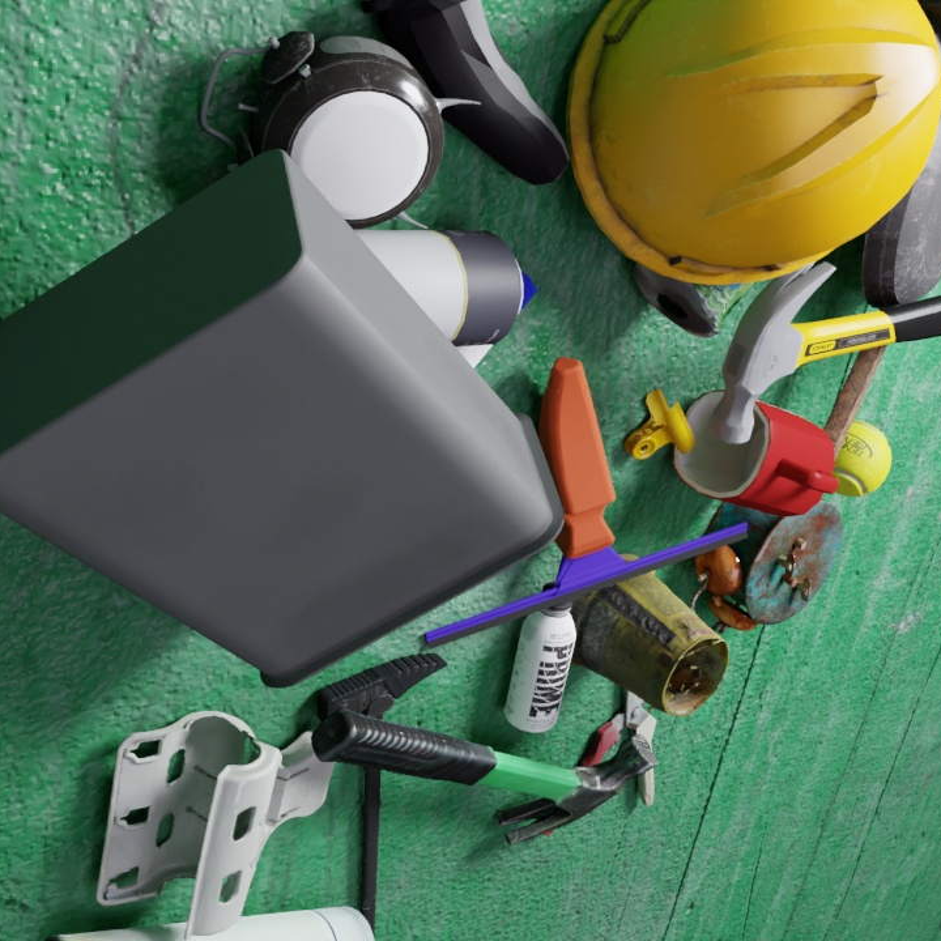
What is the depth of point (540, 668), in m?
0.868
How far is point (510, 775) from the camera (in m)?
0.845
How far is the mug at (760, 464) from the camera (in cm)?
90.8
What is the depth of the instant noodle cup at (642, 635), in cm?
91.0
